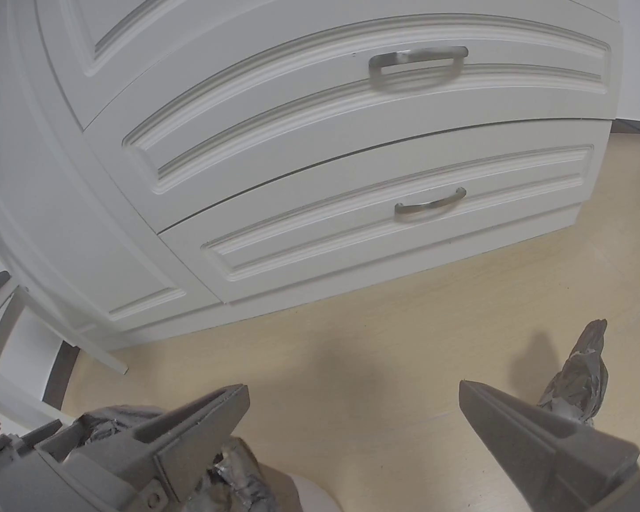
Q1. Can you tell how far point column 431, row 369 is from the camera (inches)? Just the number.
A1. 11.4

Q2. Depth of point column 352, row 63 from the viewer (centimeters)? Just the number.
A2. 19.1

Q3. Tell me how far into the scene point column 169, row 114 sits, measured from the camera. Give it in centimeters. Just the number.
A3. 21.2

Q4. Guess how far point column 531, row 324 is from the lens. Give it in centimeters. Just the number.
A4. 26.4

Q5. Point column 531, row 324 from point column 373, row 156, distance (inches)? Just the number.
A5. 14.0

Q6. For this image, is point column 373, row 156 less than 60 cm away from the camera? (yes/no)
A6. yes

